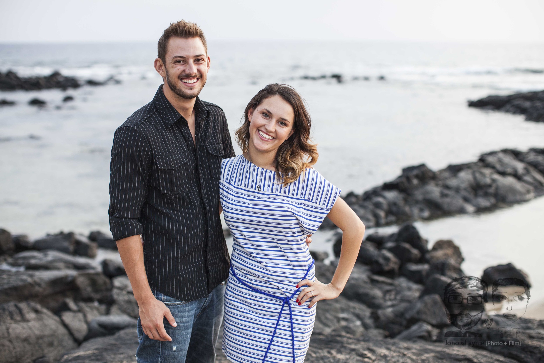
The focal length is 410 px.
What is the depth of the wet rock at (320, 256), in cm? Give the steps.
Opposite edges: (309, 253), (328, 254)
True span ≈ 34.5 cm
Span in the image = √((328 − 309)² + (254 − 253)²) = 19 px
Depth = focal length × true span / span in the image = 410 × 34.5 / 19 = 744.5 cm
